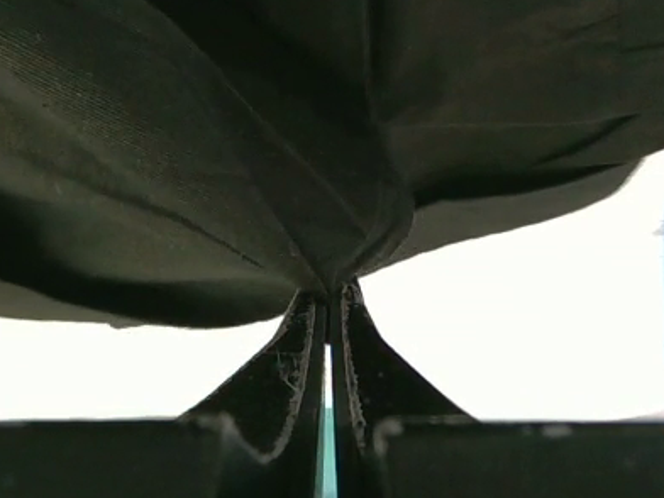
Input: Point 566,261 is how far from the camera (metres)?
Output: roughly 0.286 m
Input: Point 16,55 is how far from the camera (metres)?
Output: roughly 0.137 m
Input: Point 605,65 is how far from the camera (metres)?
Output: roughly 0.171 m
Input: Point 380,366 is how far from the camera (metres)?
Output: roughly 0.096 m
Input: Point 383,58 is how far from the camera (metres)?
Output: roughly 0.166 m
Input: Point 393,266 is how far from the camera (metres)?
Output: roughly 0.275 m
